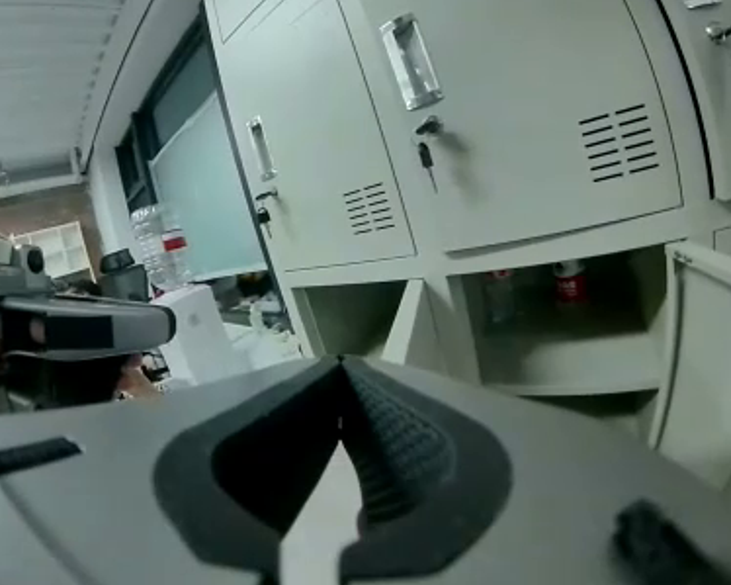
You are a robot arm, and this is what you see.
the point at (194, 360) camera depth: 53 inches
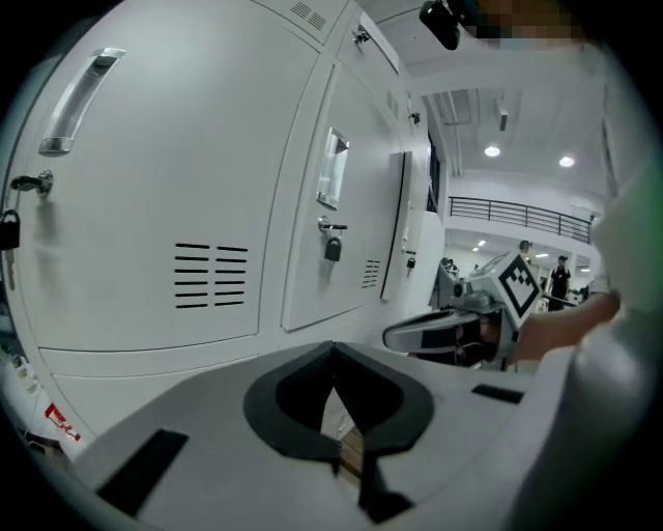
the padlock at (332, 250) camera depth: 7 inches
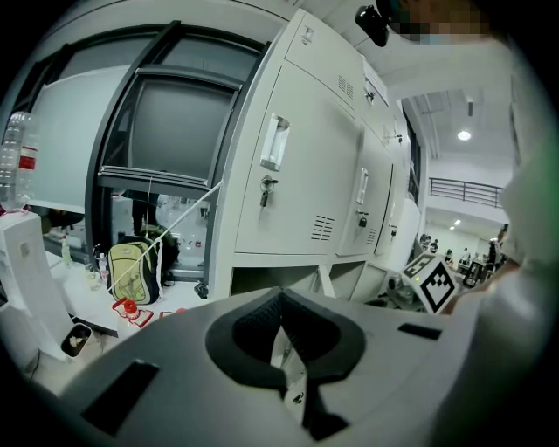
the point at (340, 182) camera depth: 13 inches
